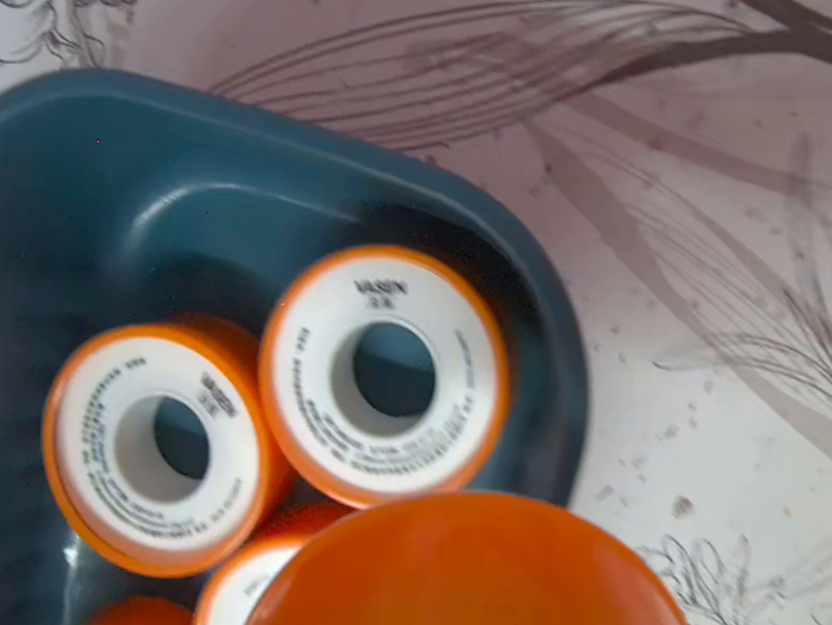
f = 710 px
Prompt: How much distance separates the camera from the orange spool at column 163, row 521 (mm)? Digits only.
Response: 183

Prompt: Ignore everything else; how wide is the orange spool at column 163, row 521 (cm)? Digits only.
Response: 6.1

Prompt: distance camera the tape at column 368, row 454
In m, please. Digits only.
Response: 0.175

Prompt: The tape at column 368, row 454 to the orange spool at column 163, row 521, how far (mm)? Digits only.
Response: 57

